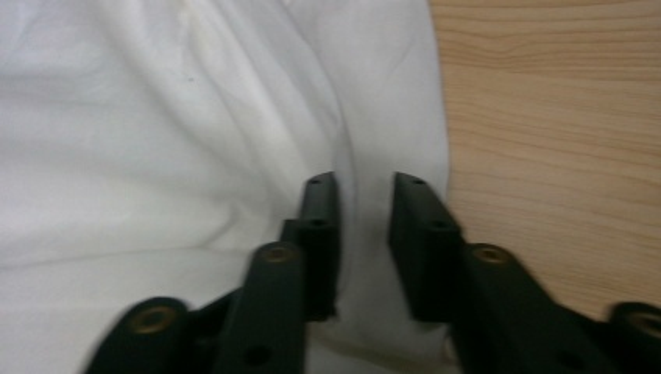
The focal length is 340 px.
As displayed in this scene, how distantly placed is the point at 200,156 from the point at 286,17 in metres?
0.075

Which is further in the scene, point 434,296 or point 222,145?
point 222,145

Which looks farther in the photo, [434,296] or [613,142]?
[613,142]

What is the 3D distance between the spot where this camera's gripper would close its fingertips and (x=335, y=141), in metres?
0.023

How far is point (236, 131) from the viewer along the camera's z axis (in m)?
0.122

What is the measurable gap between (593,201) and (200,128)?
5.54 inches

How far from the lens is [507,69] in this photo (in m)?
0.141

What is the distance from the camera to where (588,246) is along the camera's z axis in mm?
113

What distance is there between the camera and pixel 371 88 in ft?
0.411

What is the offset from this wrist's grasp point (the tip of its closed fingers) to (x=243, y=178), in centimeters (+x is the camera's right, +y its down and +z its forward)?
(-3.9, -0.9, 0.5)

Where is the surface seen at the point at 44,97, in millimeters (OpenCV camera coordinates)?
(-115, -36, 135)

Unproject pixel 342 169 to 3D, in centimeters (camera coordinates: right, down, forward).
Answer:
(0.4, -0.6, 11.0)

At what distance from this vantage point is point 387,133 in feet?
0.385

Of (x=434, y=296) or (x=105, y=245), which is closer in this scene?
(x=434, y=296)

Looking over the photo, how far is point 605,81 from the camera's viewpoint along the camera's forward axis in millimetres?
133

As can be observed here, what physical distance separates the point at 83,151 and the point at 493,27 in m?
0.171

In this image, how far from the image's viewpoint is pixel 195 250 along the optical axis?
10.7cm

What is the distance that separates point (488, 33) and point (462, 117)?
0.046 m

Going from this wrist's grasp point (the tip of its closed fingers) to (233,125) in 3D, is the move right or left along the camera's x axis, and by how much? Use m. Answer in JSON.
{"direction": "left", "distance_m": 0.044}

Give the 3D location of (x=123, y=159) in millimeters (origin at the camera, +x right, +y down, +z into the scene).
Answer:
(-72, -9, 117)

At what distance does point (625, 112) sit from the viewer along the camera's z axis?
0.415ft

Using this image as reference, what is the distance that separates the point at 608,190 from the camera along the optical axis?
0.116 metres

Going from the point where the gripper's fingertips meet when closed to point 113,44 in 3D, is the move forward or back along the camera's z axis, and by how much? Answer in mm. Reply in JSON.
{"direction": "forward", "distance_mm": 30}

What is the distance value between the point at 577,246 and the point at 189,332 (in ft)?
0.398

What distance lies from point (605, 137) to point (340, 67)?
0.333 feet
